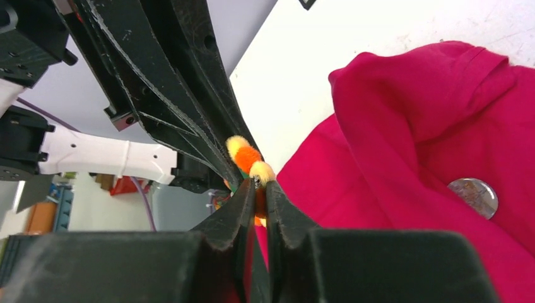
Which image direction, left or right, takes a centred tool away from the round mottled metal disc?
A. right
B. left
B.
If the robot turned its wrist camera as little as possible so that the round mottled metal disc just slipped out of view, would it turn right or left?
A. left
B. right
A.
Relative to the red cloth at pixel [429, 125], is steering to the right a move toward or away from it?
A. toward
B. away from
A.
